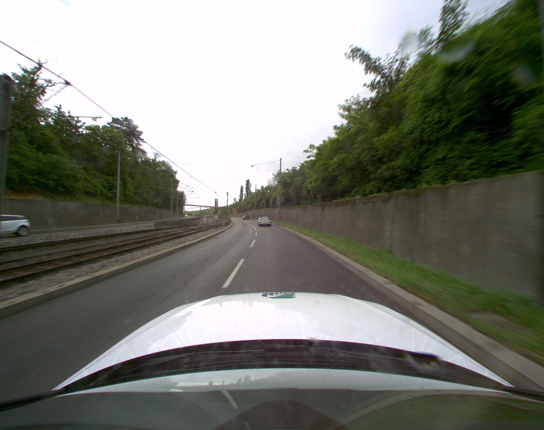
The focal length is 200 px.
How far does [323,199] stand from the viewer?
20604 mm

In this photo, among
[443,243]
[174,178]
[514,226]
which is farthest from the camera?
[174,178]

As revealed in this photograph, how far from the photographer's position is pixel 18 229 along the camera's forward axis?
1544 centimetres

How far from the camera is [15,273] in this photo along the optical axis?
6.41 meters

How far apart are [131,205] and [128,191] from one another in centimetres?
405

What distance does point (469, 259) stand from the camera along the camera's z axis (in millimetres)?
3736

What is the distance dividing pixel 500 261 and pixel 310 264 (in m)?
4.12

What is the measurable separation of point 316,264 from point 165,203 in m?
63.9

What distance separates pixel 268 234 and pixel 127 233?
491 inches

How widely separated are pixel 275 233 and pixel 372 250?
10.7m

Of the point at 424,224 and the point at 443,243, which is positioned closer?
the point at 443,243

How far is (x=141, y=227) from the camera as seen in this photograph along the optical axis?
24.7 metres

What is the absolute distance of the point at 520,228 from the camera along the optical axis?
299cm

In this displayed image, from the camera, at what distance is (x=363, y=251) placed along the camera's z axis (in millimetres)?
6736

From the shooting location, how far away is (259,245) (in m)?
10.6

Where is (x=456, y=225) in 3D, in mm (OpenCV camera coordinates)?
(3737, 210, 4068)

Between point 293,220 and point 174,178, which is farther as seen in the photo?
point 174,178

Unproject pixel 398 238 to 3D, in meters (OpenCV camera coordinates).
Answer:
(3.73, 0.69, 5.97)

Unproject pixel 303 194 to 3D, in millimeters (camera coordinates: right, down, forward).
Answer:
(4124, -2535, 26299)

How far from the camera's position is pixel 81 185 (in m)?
29.2

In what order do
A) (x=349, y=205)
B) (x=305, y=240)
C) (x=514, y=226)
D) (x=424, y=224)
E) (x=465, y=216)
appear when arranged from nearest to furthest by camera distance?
(x=514, y=226) → (x=465, y=216) → (x=424, y=224) → (x=349, y=205) → (x=305, y=240)

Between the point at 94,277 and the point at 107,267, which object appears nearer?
the point at 94,277

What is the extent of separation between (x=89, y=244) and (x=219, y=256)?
813 centimetres
